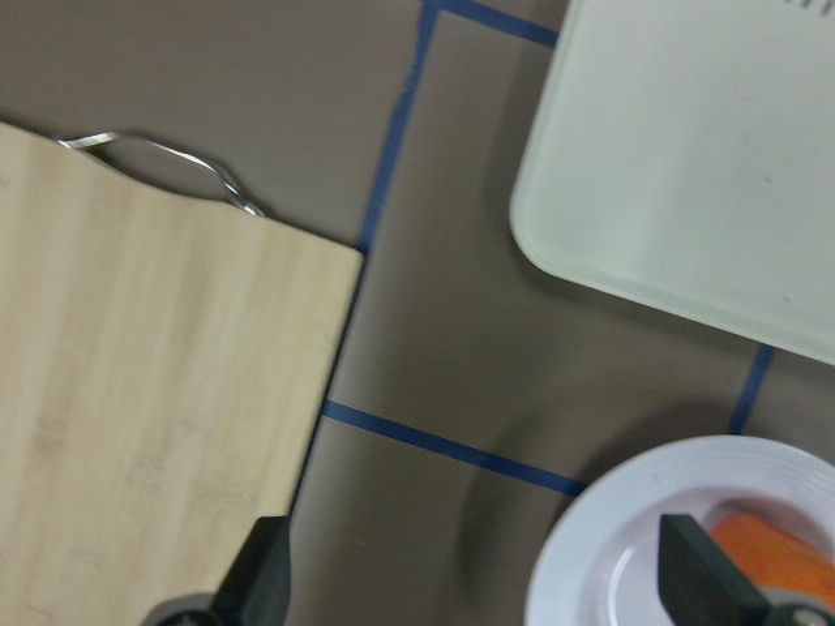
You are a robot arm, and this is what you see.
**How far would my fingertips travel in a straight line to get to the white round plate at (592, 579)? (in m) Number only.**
0.23

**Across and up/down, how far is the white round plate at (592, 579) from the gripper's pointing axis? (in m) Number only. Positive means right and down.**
[0.09, 0.12]

